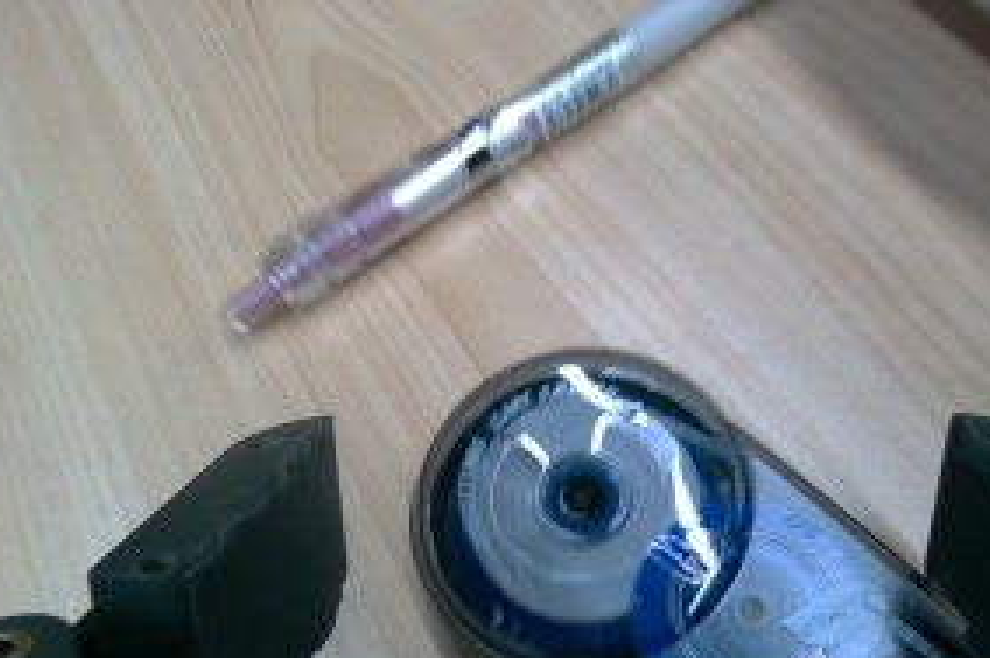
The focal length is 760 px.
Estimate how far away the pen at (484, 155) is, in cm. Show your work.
Real size ≈ 1.1 cm
Opposite edges: (465, 127), (497, 173)
Size in pixels = sqrt((497 - 465)^2 + (173 - 127)^2) = 56 px
Depth = focal length * real size / size in pixels = 760 * 1.1 / 56 = 14.9 cm
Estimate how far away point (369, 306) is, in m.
0.146
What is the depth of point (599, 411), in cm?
9.6
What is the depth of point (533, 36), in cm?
17.3
